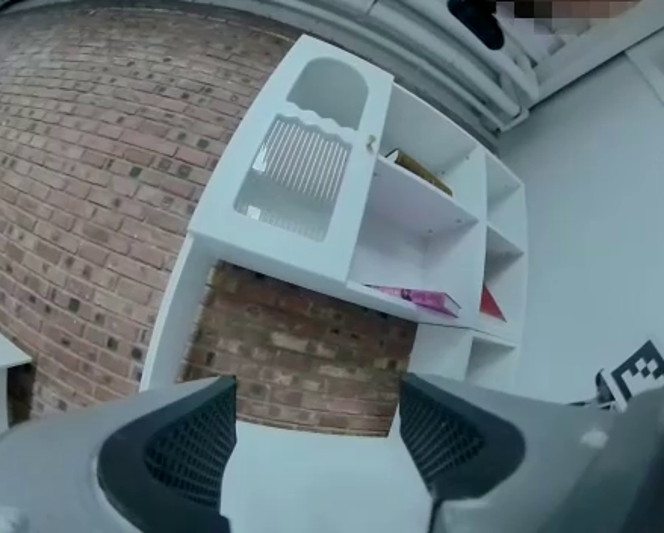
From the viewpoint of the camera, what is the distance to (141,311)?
0.56 m

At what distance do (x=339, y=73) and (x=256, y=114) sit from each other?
31.1 cm

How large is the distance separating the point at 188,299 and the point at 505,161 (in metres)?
1.83

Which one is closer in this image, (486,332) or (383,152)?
(486,332)

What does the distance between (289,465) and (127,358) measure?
0.57m

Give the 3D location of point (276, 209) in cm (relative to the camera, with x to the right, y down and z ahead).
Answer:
(-10.5, -10.7, 41.5)

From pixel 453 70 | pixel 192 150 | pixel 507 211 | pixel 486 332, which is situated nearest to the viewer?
pixel 486 332

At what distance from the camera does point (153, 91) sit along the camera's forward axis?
0.61m

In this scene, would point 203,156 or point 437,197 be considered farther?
point 203,156

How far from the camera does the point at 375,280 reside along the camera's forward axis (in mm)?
747

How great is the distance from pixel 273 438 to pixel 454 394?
2.287 ft

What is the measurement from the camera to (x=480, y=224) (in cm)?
62.9

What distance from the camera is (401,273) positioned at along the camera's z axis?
787 mm

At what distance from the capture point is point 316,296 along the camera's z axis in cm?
74.2

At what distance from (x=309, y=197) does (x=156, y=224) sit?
20.42 inches

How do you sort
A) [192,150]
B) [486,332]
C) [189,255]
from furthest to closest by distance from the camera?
[192,150] > [486,332] > [189,255]

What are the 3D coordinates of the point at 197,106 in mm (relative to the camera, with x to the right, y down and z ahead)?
(-496, -594, 671)

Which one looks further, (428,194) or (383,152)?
(383,152)

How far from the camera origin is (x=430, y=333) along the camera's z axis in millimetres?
703

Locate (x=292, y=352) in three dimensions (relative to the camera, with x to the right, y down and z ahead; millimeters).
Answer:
(-124, 271, 694)

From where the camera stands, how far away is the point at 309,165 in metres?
0.45

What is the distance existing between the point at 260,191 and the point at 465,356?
2.099ft

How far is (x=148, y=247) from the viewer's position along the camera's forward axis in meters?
0.58
